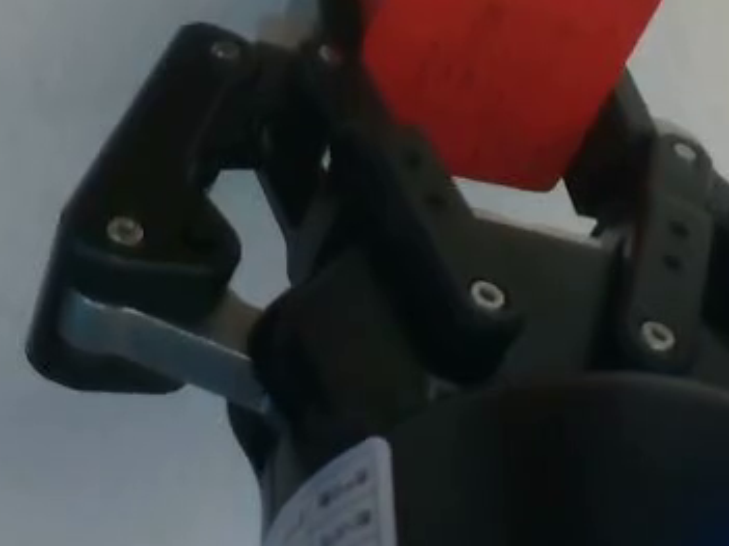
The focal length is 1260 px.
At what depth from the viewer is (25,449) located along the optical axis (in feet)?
1.618

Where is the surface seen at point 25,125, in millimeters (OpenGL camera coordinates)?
(-105, 46, -386)

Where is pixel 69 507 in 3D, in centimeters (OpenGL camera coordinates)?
(-12.2, -9.7, -52.2)

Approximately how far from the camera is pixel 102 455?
50.1 cm

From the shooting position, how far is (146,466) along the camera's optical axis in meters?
0.508

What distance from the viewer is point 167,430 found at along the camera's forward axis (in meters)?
0.495

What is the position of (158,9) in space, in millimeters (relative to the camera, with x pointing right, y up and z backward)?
(-60, 77, -363)

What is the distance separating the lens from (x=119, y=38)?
36.8 cm

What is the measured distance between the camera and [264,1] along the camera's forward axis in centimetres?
36.4

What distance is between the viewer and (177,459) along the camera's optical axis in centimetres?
50.7

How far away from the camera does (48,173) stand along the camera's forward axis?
40.0 cm

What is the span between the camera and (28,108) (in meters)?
0.382
